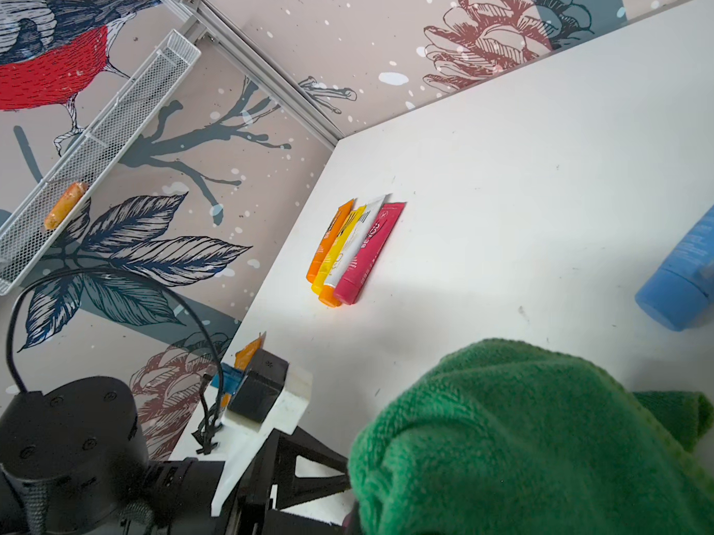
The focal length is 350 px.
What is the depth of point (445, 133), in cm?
51.2
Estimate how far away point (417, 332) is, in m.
0.354
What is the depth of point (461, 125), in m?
0.494
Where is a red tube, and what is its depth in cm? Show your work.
Pixel: (349, 288)
Edge pixels: (342, 302), (392, 203)
Apparent size = sqrt((392 - 342)^2 + (302 - 203)^2) = 111 px
Real size ≈ 14.8 cm
Distance from the camera = focal length * real size / apparent size = 350 * 14.8 / 111 = 46.7 cm
